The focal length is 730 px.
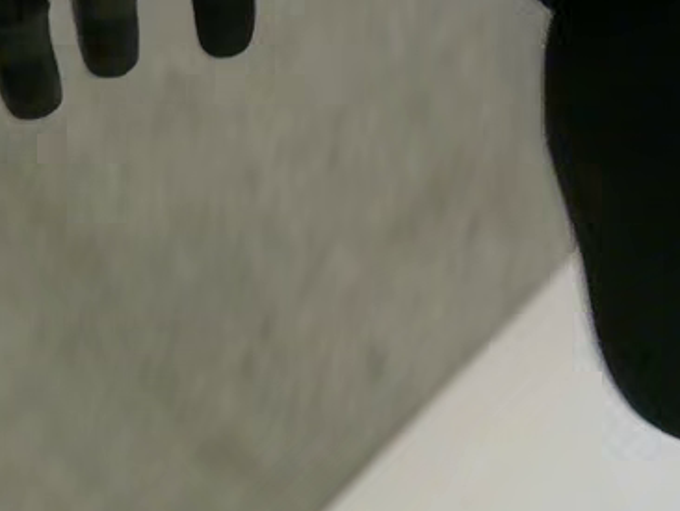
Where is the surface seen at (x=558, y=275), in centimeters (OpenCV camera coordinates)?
(24.7, 2.5, 87.3)

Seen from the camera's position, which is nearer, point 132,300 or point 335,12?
point 132,300

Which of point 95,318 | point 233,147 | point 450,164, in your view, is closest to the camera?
point 95,318

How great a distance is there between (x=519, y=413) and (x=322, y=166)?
12.12 inches

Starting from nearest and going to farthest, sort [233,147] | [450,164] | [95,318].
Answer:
[95,318] → [233,147] → [450,164]

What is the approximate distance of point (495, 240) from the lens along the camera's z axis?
84.9cm

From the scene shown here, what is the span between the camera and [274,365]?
66.3 centimetres

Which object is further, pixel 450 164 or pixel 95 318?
pixel 450 164

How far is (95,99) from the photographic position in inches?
24.99

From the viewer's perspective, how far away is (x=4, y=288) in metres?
0.551

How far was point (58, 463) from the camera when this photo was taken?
540 mm

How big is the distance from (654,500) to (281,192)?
0.428 meters

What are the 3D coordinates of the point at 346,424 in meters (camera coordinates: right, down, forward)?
(0.006, 0.161, 0.688)

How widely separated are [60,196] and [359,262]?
0.979 feet

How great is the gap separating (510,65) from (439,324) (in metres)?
0.352

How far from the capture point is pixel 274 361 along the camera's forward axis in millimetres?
664

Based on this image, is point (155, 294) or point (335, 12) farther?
point (335, 12)

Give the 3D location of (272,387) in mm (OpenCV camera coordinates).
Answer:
(-62, 120, 656)

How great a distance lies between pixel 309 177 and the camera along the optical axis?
0.735 meters

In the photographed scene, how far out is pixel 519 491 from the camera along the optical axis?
0.492 metres

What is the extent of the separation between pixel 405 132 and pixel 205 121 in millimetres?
236

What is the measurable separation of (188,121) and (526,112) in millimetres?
444

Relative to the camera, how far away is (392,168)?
31.34 inches
